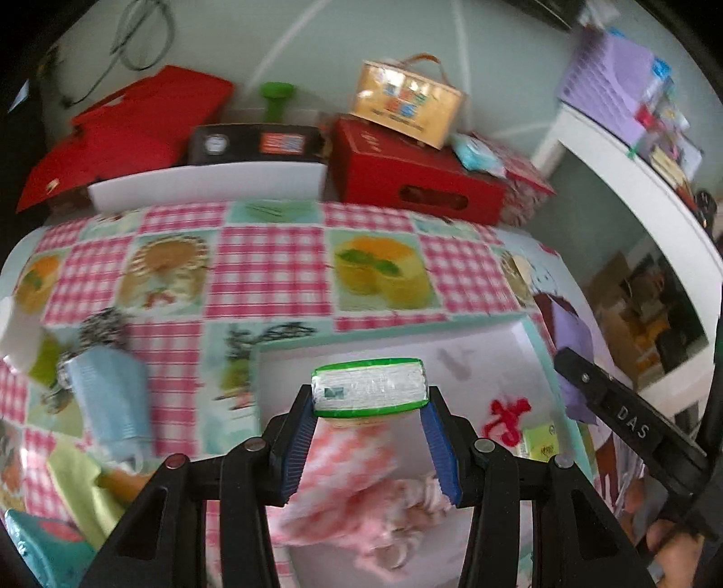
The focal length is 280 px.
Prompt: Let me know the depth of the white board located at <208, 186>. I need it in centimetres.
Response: 31.6

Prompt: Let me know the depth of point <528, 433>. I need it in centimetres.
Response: 20.9

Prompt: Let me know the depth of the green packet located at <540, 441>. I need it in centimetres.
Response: 20.5

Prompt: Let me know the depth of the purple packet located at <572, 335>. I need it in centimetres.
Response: 15.8

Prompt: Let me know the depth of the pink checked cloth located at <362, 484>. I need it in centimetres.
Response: 13.7

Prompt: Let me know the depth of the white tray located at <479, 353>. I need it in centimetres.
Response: 27.3

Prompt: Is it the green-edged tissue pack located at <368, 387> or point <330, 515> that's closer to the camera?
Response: green-edged tissue pack located at <368, 387>

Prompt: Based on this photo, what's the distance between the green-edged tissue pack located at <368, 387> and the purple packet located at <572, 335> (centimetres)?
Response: 15.5

